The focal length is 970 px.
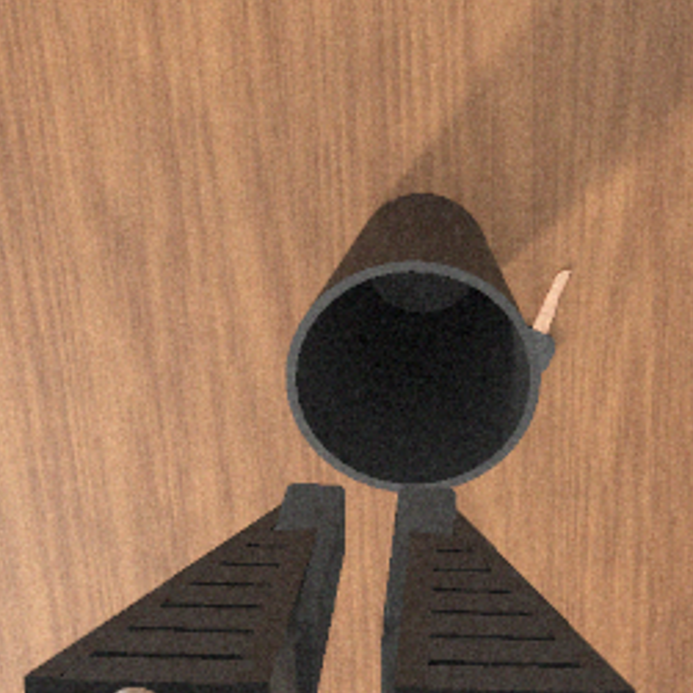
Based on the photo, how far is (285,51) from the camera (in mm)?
357

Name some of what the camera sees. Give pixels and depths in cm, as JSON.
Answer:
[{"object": "cup", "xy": [415, 354], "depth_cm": 36.4}, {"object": "key", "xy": [545, 321], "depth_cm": 39.0}]

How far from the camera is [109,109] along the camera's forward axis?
0.373 meters

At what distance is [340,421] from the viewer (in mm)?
314

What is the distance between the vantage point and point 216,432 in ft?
1.402

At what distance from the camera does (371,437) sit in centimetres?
31.7
